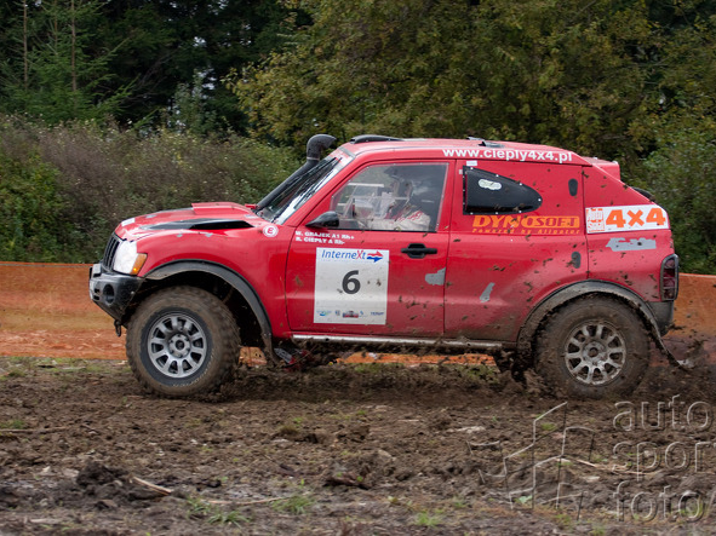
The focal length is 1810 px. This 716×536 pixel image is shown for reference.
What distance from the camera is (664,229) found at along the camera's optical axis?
14290 mm

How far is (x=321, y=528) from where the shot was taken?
8875mm

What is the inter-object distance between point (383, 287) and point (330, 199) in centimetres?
79

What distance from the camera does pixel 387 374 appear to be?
16.8m

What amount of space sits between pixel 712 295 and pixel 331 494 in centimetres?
748

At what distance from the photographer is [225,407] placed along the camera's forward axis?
44.6 ft

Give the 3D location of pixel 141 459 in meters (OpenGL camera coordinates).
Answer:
(-1.30, -1.15, -10.83)

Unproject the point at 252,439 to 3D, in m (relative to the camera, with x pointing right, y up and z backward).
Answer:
(-0.70, -1.13, -11.91)

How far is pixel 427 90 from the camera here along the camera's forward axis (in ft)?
83.7

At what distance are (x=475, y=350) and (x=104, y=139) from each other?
13.9 meters

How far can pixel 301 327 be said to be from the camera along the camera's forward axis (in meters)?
13.8

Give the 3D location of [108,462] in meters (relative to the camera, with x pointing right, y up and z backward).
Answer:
(-1.47, -1.15, -10.63)

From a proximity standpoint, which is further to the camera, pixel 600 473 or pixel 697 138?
pixel 697 138

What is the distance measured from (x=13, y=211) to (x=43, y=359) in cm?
512

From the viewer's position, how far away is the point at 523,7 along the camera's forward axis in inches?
975

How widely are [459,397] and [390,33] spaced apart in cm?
1214

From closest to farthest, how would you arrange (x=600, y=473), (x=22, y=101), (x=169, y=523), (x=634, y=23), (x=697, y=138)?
(x=169, y=523), (x=600, y=473), (x=697, y=138), (x=634, y=23), (x=22, y=101)

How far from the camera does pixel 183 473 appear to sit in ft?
34.2

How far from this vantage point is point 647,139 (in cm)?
2776

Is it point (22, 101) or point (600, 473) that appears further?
point (22, 101)

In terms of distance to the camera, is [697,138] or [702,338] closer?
[702,338]

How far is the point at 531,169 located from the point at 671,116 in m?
13.3

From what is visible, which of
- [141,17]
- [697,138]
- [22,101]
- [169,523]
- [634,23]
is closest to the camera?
[169,523]
